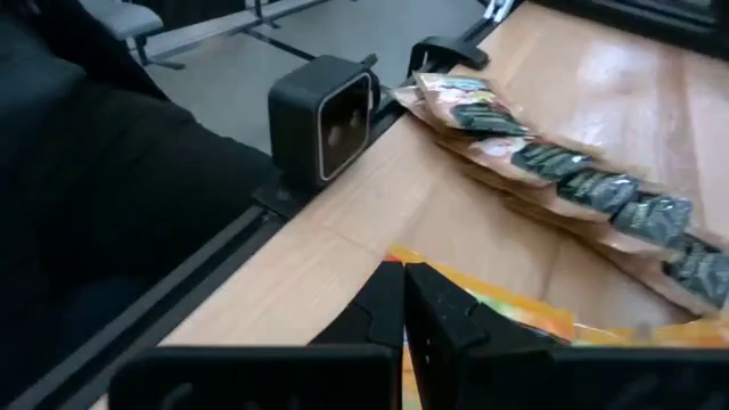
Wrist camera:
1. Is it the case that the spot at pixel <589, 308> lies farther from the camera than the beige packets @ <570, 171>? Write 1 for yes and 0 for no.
0
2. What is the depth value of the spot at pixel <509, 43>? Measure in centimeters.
35.4cm
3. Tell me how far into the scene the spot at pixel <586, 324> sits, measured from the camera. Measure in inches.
6.0in
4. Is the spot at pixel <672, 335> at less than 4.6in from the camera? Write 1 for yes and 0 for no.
0
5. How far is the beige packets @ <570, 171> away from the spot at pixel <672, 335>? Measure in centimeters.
8.4cm
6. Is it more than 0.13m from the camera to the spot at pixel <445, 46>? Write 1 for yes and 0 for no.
1
